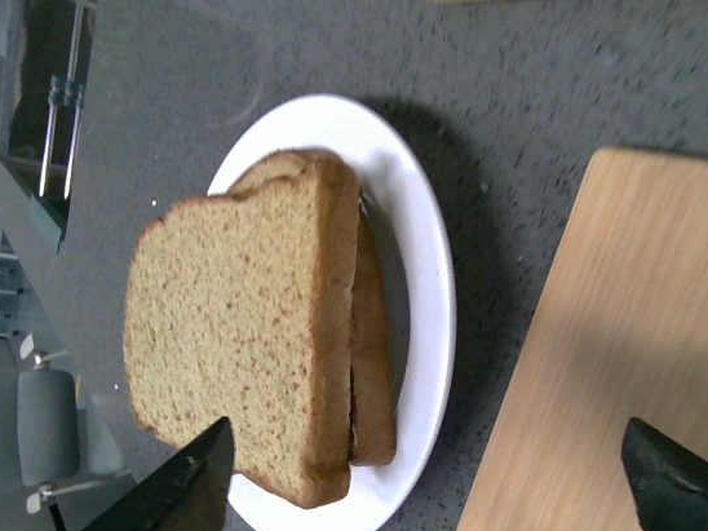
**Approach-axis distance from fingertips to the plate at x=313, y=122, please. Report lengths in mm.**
Roughly 164 mm

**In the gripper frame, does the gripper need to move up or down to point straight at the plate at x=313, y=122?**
Up

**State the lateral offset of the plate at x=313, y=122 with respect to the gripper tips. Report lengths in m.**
0.036 m to the left

